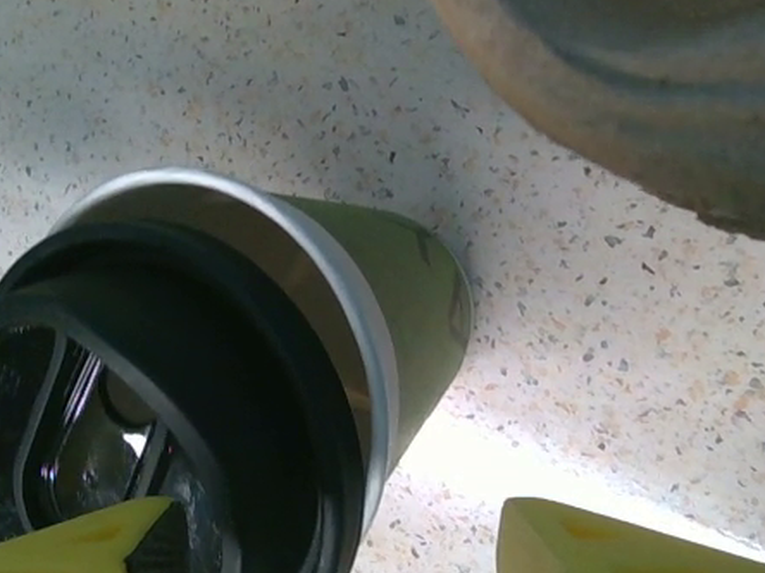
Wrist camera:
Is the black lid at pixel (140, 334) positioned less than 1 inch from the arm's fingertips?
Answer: nope
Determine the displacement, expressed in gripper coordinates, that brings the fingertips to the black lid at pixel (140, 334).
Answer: left by 3.0 cm, up by 2.0 cm, forward by 1.9 cm
